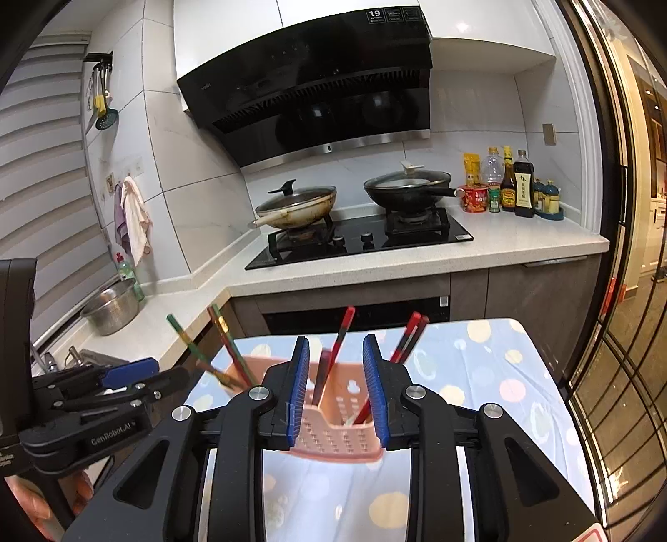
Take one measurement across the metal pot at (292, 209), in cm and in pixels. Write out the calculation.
Real size ≈ 26.2 cm
Edge pixels: (263, 203), (333, 205)
Size in pixels = √((333 − 263)² + (205 − 203)²) = 70 px
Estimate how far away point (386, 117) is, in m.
0.88
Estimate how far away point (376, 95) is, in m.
0.80
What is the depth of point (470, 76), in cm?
79.2
